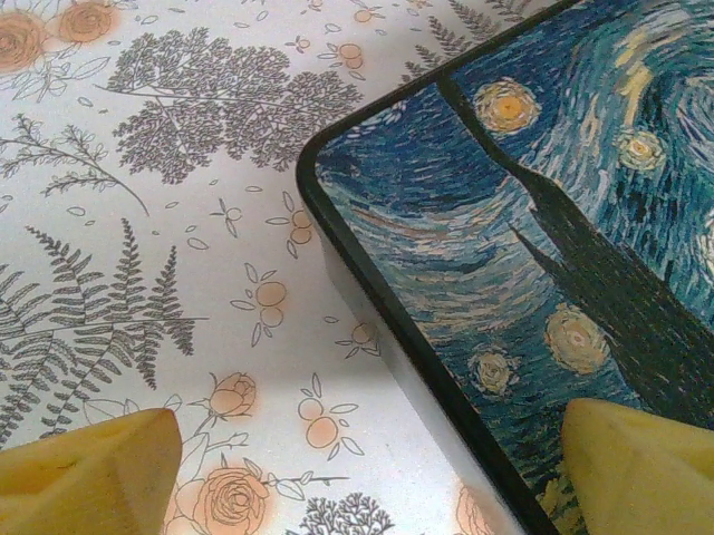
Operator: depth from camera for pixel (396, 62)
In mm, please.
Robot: 224
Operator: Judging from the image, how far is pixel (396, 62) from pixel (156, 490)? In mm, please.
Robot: 214
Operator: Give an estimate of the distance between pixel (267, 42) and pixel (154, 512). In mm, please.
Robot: 220
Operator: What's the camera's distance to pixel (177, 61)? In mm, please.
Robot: 224
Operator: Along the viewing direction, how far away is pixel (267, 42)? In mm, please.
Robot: 227
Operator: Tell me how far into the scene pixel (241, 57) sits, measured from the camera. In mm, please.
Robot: 224
